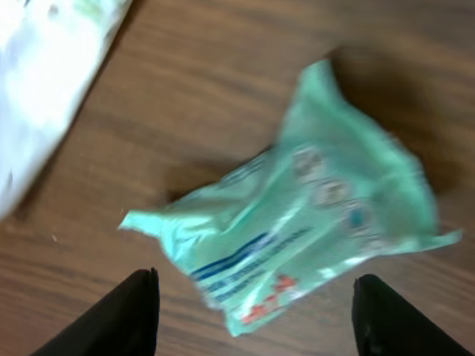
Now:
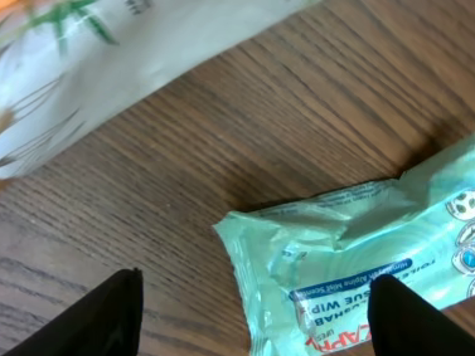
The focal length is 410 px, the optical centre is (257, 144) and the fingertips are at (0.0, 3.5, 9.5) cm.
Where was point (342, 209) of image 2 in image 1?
[240, 186]
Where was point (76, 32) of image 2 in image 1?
out of view
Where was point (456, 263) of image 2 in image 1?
[337, 226]
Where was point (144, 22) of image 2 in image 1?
out of view
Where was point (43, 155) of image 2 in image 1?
out of view
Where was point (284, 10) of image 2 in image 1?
[92, 38]
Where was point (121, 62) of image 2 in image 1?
[0, 128]
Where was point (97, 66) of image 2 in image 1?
out of view
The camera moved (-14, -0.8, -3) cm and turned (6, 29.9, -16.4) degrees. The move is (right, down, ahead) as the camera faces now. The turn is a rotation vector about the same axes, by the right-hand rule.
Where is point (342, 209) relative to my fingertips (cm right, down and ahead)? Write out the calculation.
Same point in image 1: (240, 186)
Lens distortion: small
Without the rotation = (240, 186) rotated by (-6, -29.9, 16.4) degrees = (-23, 199)
Parallax in x = -23 − 342 = -365 px
Pixels from centre = -23 − 257 = -280 px
Depth = (focal length × move right − pixels from centre × move ahead) ÷ parallax = (410 × (-14) − (-280) × (-3)) ÷ (-365) = (-5740 − 840) ÷ (-365) = -6580 ÷ (-365) = 18.0 cm
Right of the camera = (x − centre x) × depth ÷ focal length = (342 − 257) × 18.0 ÷ 410 = 3.7 cm
Down from the camera = (y − centre y) × depth ÷ focal length = (209 − 144) × 18.0 ÷ 410 = 2.9 cm
Offset = (right, down, depth) − fingertips = (3.7, 2.9, 18.0) − (0.0, 3.5, 9.5) = (3.7, -0.6, 8.5) cm
If I closed now, would that point be between the fingertips? no
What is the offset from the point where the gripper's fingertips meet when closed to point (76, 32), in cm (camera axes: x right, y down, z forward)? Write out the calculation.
Same point in image 1: out of view, so can't triangulate
Depth ≈ 11.6 cm
Right of the camera = (x − centre x) × depth ÷ focal length = (76 − 257) × 11.6 ÷ 410 = -5.1 cm
Down from the camera = (y − centre y) × depth ÷ focal length = (32 − 144) × 11.6 ÷ 410 = -3.2 cm
Offset = (right, down, depth) − fingertips = (-5.1, -3.2, 11.6) − (0.0, 3.5, 9.5) = (-5.1, -6.7, 2.1) cm
If I closed now, would that point be between the fingertips? no
